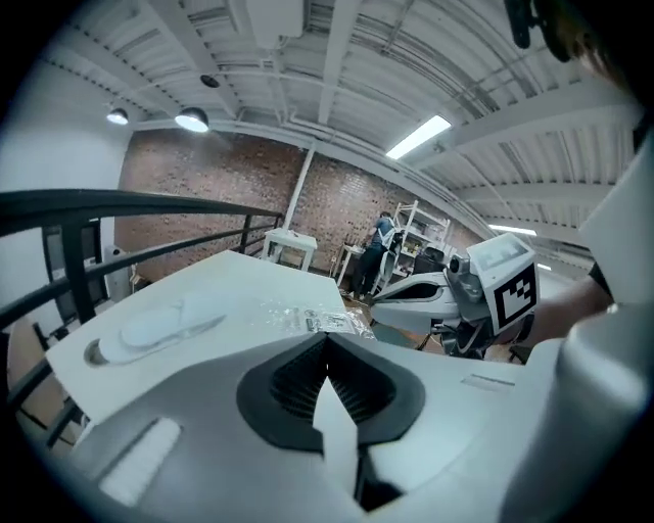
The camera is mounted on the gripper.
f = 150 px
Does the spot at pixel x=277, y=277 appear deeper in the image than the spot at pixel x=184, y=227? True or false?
False
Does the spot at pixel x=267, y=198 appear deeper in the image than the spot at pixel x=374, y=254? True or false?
True
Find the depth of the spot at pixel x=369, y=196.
Roughly 2.9 m
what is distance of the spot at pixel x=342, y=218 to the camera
Roughly 2.9 m
